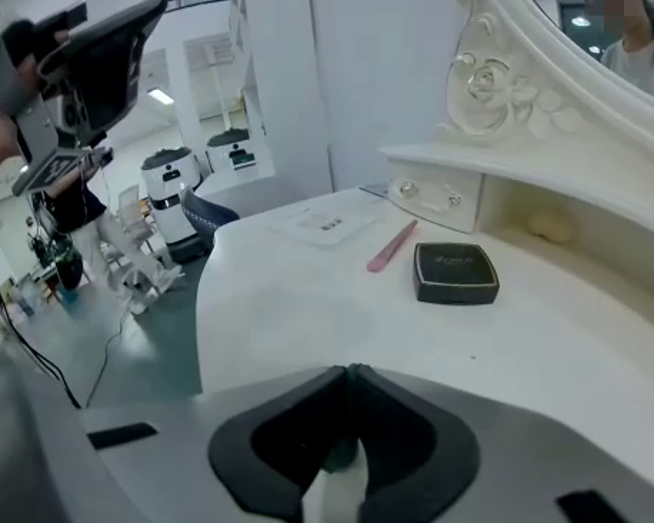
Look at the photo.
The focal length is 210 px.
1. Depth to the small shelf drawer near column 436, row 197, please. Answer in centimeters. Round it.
I'd say 25 centimeters.
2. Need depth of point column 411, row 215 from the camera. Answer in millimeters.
It's about 297 millimeters away.
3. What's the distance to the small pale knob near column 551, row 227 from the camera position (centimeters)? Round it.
Somewhere near 18 centimeters.
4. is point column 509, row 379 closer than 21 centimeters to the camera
yes
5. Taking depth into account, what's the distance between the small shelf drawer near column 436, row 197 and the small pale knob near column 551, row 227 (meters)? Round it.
Somewhere around 0.15 meters.
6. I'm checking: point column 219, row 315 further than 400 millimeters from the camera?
no
